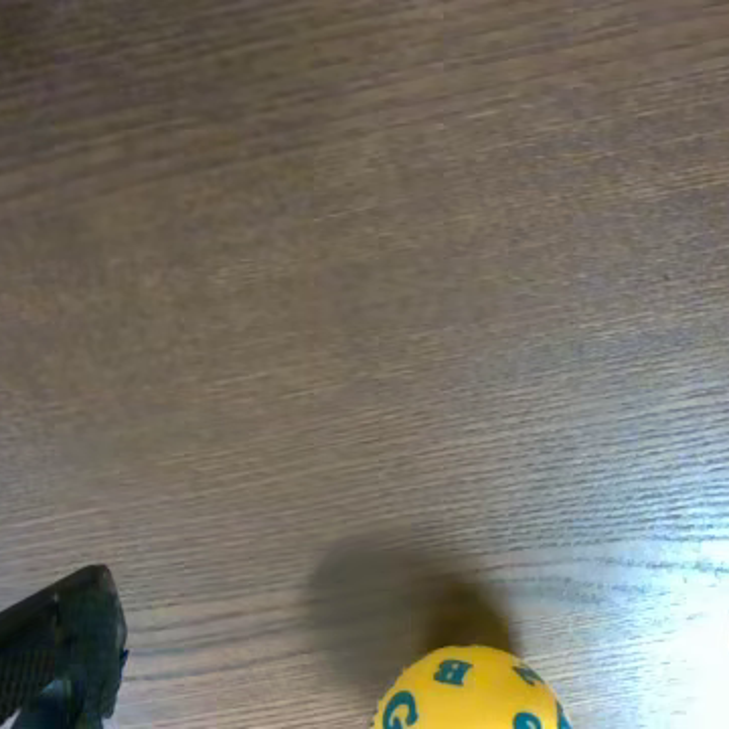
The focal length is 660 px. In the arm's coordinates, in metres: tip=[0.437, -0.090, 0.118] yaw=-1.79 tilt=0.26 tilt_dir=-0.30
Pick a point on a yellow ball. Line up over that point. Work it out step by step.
Yellow ball: pixel (468, 689)
Where the gripper would land: (431, 402)
Offset right in the image ~ 0.011 m
Offset up in the image ~ -0.076 m
Image right, in the arm's axes = (cos(yaw), sin(yaw)) = (cos(-1.79), sin(-1.79)) = (-0.217, -0.976)
Image up, in the arm's axes = (-sin(yaw), cos(yaw)) = (0.976, -0.217)
Move = offset right * image right + offset up * image up = 0.011 * (-0.217, -0.976) + (-0.076) * (0.976, -0.217) = (-0.077, 0.006) m
Target = tip + move = (0.437, -0.090) + (-0.077, 0.006) = (0.360, -0.084) m
Length of the move = sqrt((-0.077)**2 + 0.006**2) = 0.077 m
Lined up already (within 0.02 m)? 0.077 >= 0.02, so no
